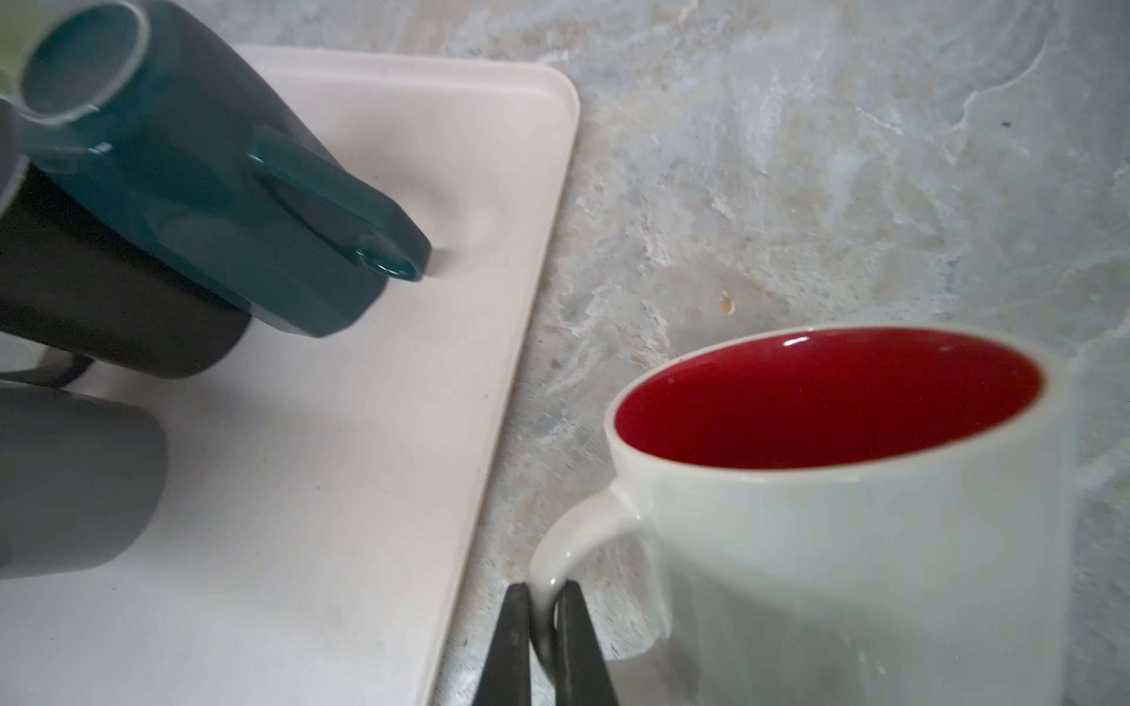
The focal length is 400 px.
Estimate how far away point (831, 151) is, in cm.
21.4
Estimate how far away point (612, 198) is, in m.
0.223
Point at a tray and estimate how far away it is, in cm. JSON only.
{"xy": [280, 592], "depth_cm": 18.6}
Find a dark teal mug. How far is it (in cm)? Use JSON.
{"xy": [155, 126], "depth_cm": 12.6}
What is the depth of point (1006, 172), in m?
0.198
